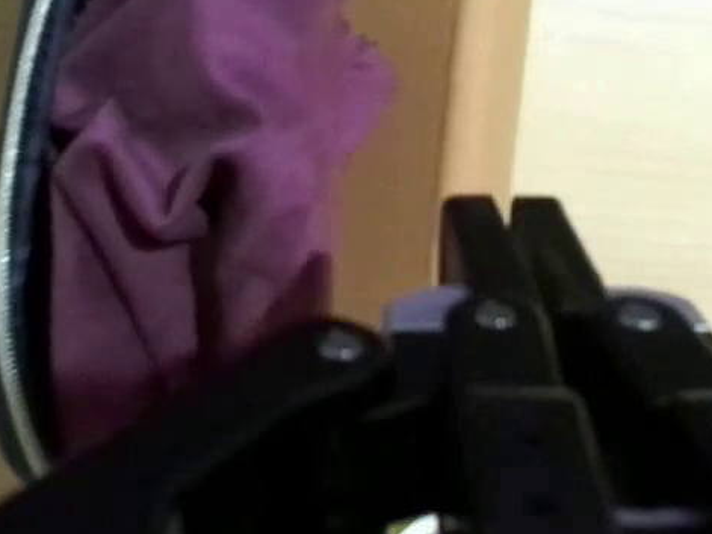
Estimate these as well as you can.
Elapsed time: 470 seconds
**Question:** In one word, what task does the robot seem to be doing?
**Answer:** Packing

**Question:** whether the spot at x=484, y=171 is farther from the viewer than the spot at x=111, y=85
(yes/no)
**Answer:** yes

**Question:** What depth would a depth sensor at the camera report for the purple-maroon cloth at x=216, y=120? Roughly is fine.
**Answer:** Around 20 cm.

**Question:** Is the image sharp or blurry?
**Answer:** Fairly blurry

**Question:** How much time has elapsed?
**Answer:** 470 seconds

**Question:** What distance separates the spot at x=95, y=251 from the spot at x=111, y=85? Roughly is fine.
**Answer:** My estimate is 3 cm.

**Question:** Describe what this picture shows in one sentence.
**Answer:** A black robotic gripper is seen close up beside a crumpled purple cloth, with a dark zippered edge on the left and a pale wood-like surface on the right.

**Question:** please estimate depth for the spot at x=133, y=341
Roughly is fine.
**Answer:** The depth is 22 cm.

